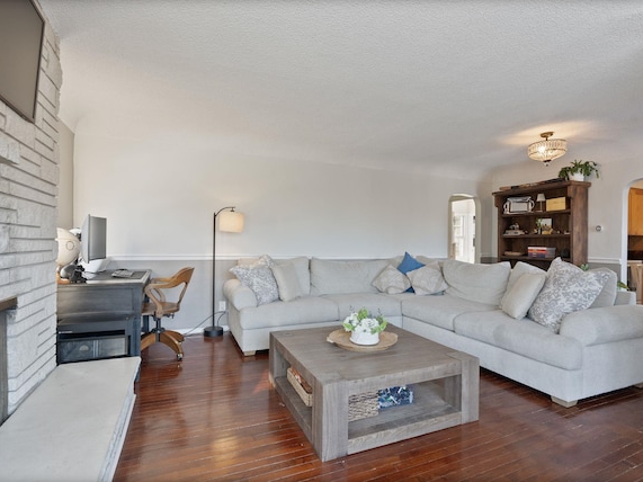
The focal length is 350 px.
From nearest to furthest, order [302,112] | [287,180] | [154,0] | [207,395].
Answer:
[154,0] → [207,395] → [302,112] → [287,180]

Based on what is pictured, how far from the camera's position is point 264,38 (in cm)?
207

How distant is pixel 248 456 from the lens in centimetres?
178

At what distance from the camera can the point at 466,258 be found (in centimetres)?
894

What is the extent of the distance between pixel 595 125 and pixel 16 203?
15.5ft

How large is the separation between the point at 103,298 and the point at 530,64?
136 inches

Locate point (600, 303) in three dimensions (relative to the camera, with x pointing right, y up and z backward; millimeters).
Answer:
(2158, -482, -2663)

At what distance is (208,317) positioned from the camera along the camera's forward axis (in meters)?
4.27

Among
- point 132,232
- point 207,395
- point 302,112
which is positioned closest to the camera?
point 207,395

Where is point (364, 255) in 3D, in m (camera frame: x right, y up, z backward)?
(0.64, -0.21, -5.19)

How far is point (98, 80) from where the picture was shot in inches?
104

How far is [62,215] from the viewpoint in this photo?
3369 mm

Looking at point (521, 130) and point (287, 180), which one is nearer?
point (521, 130)

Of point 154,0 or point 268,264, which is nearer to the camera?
point 154,0

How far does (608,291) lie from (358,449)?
231cm

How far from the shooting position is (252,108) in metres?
3.19

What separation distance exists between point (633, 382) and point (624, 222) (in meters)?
2.64

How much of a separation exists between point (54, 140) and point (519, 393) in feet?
11.4

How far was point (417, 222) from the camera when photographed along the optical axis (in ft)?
18.2

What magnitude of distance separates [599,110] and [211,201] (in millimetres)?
4127

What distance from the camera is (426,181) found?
559cm

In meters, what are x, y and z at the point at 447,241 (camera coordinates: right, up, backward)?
(2.11, -0.01, -5.78)
